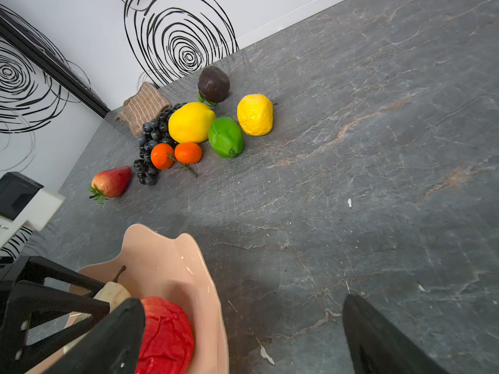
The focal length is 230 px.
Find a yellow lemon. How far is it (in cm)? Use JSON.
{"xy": [253, 111], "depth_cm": 30.7}
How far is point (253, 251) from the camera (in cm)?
25.1
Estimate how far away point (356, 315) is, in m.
0.084
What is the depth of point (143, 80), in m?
0.726
